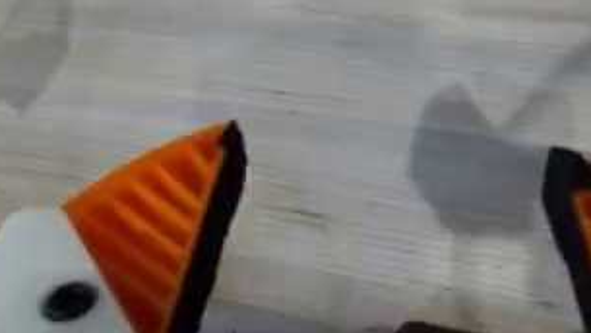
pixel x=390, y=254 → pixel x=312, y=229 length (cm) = 4.3
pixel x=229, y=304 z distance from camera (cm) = 40.5
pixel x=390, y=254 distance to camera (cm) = 35.7
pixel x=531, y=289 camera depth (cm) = 32.8
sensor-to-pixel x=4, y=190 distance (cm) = 46.2
